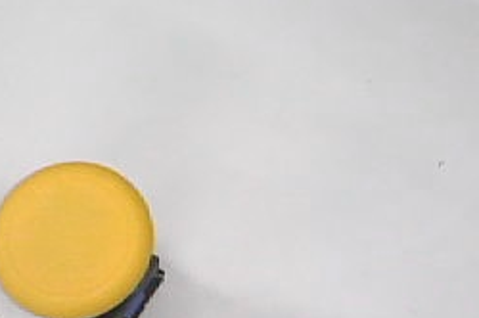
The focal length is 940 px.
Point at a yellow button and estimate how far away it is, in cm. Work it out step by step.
Location: (73, 240)
Endpoints: (13, 299), (129, 184)
Span in pixels = √((129 − 13)² + (299 − 184)²) = 163 px
Physical span ≈ 3.7 cm
Distance from the camera = focal length × physical span / span in pixels = 940 × 3.7 / 163 = 21.3 cm
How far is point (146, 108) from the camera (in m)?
0.316
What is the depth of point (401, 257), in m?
0.308
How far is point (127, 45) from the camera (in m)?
0.323
